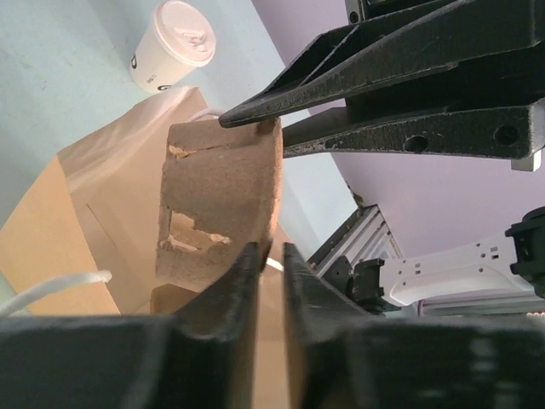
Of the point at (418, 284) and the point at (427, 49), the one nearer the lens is the point at (427, 49).
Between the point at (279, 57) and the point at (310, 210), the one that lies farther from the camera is the point at (279, 57).
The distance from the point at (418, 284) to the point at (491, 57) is 43cm.
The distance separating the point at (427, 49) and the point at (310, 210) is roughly 60cm.
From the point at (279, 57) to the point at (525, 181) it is 59cm.
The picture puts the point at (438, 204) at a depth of 81cm.
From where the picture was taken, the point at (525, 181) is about 68cm away.
